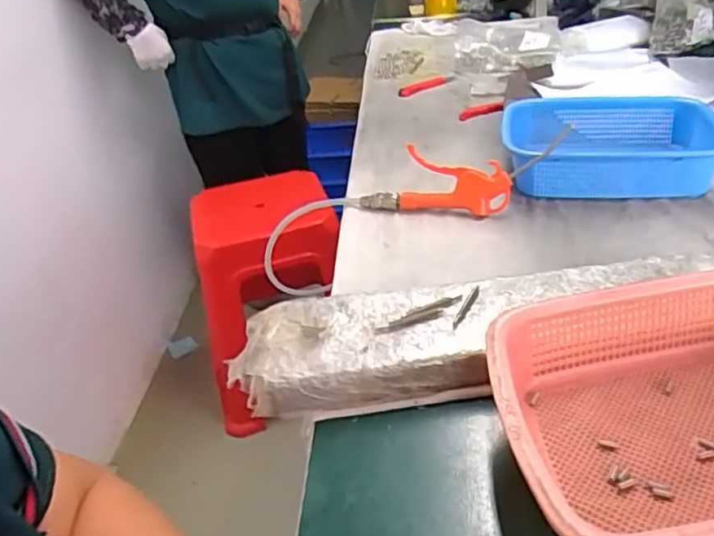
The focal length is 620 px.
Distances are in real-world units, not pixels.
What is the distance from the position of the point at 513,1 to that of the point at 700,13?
63.0cm

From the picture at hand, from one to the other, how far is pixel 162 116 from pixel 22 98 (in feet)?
0.91

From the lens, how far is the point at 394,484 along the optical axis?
45.3cm

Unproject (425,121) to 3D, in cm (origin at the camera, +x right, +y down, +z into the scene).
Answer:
(12.1, -25.1, 105.2)

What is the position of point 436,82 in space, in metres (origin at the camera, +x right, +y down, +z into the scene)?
(0.160, -0.361, 1.187)

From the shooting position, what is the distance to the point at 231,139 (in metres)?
1.55

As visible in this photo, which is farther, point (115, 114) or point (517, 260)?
point (115, 114)

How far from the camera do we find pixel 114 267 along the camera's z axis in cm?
166.4

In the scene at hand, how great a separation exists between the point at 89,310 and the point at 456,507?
1429mm

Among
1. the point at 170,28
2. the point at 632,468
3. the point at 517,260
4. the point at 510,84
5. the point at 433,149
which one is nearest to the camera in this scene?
the point at 632,468

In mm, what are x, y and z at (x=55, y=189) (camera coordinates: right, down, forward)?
(-684, -185, 1584)

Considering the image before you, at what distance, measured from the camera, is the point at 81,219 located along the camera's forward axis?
1.62m

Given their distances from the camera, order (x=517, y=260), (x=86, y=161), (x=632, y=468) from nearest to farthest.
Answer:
(x=632, y=468) < (x=517, y=260) < (x=86, y=161)

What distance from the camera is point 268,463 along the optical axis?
154.0 cm

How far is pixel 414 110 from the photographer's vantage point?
109.1 cm

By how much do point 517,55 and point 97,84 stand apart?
93.2cm

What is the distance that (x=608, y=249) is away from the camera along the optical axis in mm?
665

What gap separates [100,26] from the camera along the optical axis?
1404 mm

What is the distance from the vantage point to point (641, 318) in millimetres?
490

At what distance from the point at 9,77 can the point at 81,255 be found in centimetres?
42.6

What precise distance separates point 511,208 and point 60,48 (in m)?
1.14

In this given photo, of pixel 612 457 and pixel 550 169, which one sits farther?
pixel 550 169

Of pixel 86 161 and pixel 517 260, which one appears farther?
pixel 86 161
